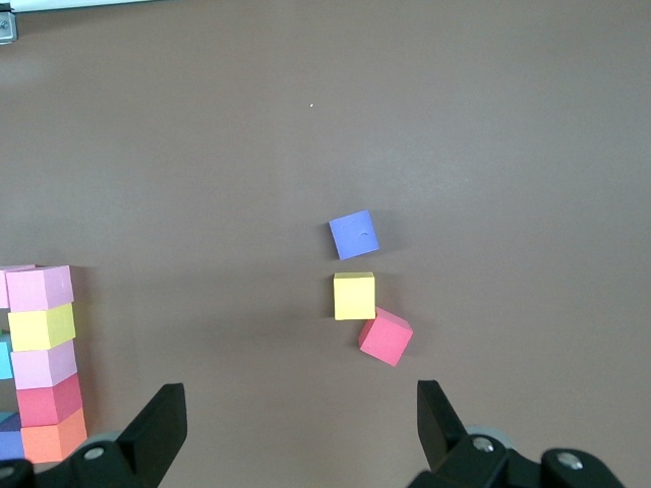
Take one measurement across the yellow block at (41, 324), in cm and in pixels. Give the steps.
True size ~ 6.0 cm
Edge pixels: (39, 311), (45, 349)
Apparent size = sqrt((45 - 39)**2 + (349 - 311)**2) = 38 px
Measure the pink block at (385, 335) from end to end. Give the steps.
True size ~ 6.7 cm
Edge pixels: (375, 356), (395, 316)
Apparent size = sqrt((395 - 375)**2 + (356 - 316)**2) = 45 px
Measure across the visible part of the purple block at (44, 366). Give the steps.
True size ~ 5.8 cm
Edge pixels: (41, 350), (49, 386)
Apparent size = sqrt((49 - 41)**2 + (386 - 350)**2) = 37 px
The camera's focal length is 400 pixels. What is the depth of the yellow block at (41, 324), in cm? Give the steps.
Depth = focal length * true size / apparent size = 400 * 6.0 / 38 = 63.2 cm
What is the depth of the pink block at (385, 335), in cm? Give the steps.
Depth = focal length * true size / apparent size = 400 * 6.7 / 45 = 59.6 cm
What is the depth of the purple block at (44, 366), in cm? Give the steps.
Depth = focal length * true size / apparent size = 400 * 5.8 / 37 = 62.7 cm
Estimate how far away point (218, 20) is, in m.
0.61
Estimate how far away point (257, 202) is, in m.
0.63
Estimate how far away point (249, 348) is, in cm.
65.3
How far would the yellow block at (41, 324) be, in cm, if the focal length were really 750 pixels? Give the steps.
Depth = focal length * true size / apparent size = 750 * 6.0 / 38 = 118.4 cm
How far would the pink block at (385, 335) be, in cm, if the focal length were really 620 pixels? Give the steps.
Depth = focal length * true size / apparent size = 620 * 6.7 / 45 = 92.3 cm
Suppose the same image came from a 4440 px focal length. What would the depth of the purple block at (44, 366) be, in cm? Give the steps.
Depth = focal length * true size / apparent size = 4440 * 5.8 / 37 = 696.0 cm
